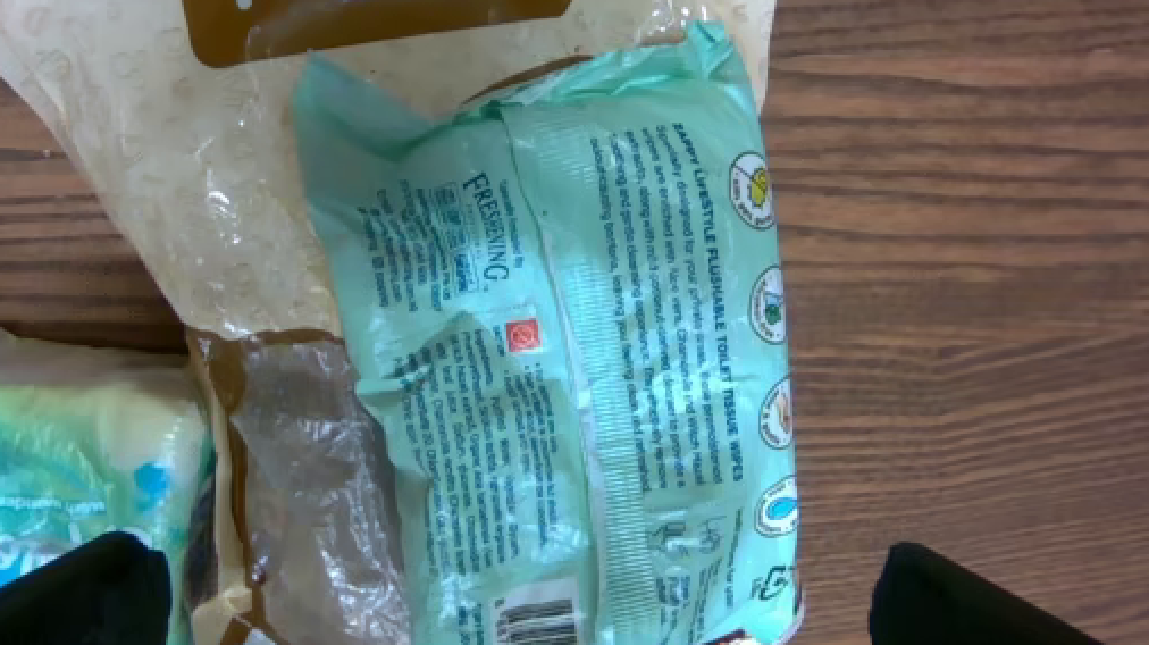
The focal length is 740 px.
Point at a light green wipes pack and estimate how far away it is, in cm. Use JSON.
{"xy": [548, 235], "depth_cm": 11.7}
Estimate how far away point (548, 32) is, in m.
0.130
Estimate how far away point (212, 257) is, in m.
0.126
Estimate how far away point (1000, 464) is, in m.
0.208
